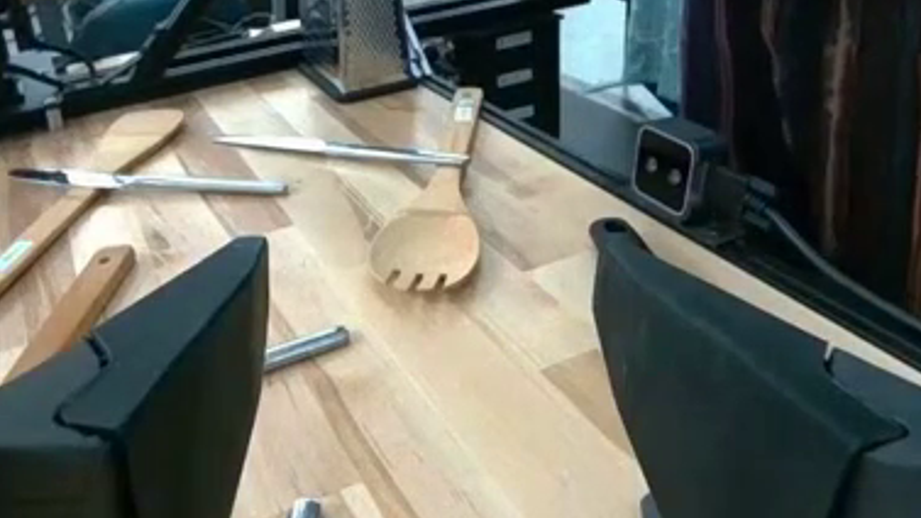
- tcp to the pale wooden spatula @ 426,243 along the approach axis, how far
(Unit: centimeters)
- I'd say 31.3 centimeters.
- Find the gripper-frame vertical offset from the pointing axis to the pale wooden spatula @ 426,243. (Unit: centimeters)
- Shift 14.7 centimeters down.
